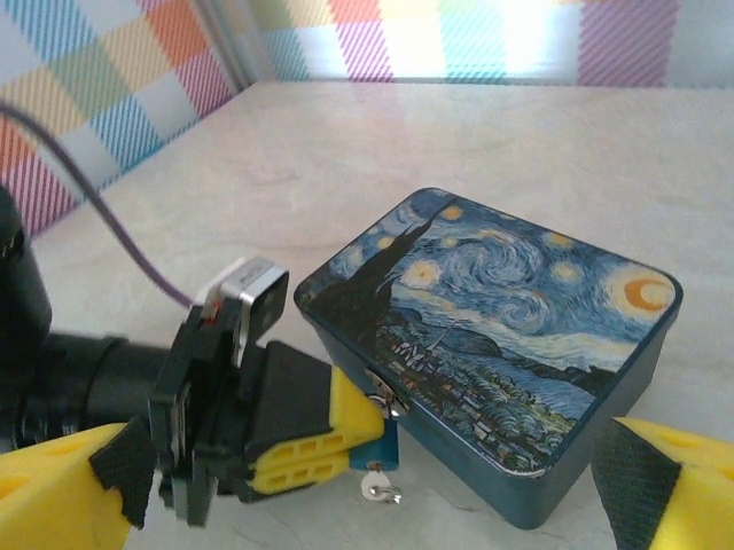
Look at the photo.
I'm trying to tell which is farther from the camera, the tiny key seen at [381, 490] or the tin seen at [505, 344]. The tiny key.
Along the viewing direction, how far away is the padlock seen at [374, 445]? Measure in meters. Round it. About 0.22m.
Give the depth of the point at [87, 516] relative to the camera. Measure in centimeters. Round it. About 7cm.
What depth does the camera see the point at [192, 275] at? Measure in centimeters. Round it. About 45cm.
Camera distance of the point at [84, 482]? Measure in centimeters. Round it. About 7cm.
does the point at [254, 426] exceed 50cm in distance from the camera No.
